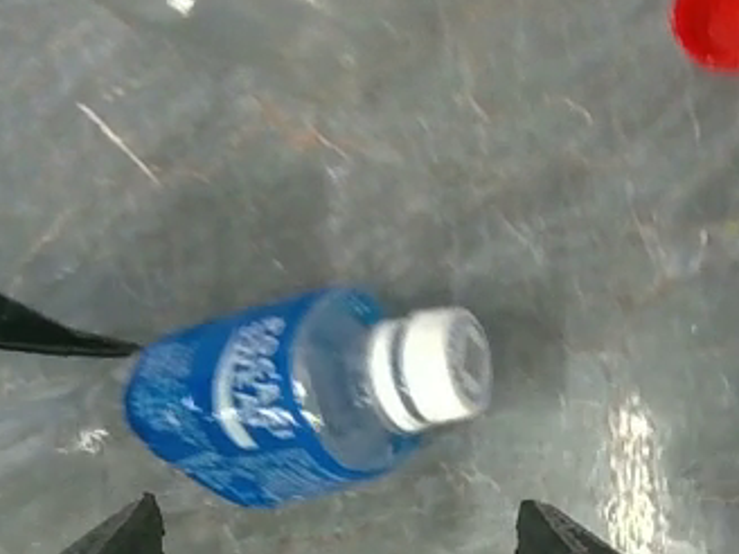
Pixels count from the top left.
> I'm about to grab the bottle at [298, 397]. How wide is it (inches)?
~2.1 in
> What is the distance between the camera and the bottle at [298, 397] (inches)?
~8.9 in
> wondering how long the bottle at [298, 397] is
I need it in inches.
~4.2 in
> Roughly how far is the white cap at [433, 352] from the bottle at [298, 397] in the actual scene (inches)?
~1.4 in
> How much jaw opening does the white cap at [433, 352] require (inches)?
~1.3 in
